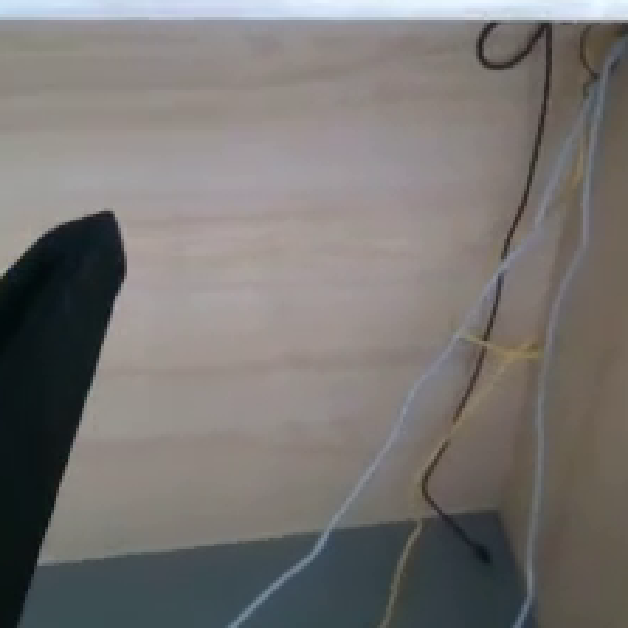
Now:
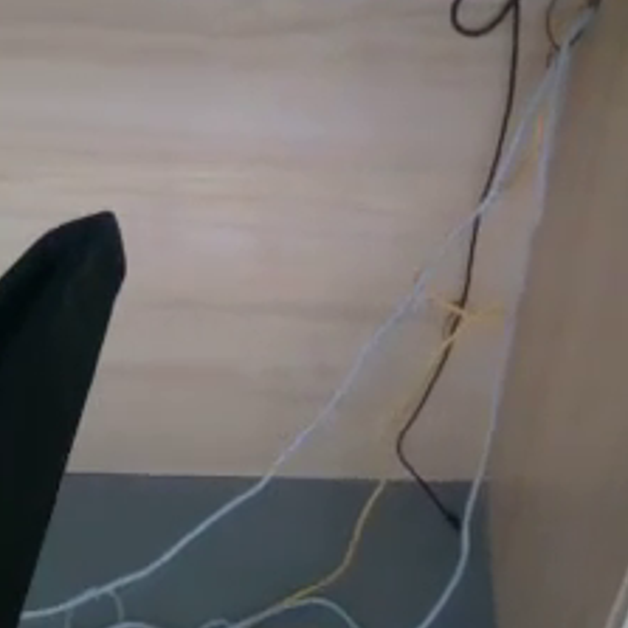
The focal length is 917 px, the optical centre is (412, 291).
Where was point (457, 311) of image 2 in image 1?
[486, 345]
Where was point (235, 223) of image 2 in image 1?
[254, 284]
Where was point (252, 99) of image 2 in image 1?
[273, 153]
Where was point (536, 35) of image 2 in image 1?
[569, 64]
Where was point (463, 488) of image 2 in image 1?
[495, 523]
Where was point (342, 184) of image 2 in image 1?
[368, 231]
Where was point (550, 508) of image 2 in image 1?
out of view
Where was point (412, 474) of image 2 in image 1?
[438, 512]
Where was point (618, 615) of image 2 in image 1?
out of view
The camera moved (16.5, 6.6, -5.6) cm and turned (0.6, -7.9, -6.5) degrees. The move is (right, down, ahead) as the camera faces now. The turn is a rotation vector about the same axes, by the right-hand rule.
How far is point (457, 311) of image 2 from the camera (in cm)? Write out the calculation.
In image 1: (486, 345)
Lens distortion: small
Corrected for the turn = (486, 345) rotated by (-0.6, 7.9, 6.5) degrees = (608, 371)
Parallax in x = 608 − 457 = 151 px
Pixels from centre = 608 − 412 = 196 px
Depth = (focal length × move right − pixels from centre × move ahead) ÷ parallax = (917 × 16.5 − 196 × (-5.6)) ÷ 151 = (15130.5 − (-1097.6)) ÷ 151 = 16228.1 ÷ 151 = 107.5 cm
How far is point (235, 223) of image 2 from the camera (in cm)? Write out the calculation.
In image 1: (254, 284)
Lens distortion: small
Corrected for the turn = (254, 284) rotated by (-0.6, 7.9, 6.5) degrees = (383, 283)
Parallax in x = 383 − 235 = 148 px
Pixels from centre = 383 − 412 = -29 px
Depth = (focal length × move right − pixels from centre × move ahead) ÷ parallax = (917 × 16.5 − (-29) × (-5.6)) ÷ 148 = (15130.5 − 162.4) ÷ 148 = 14968.1 ÷ 148 = 101.1 cm
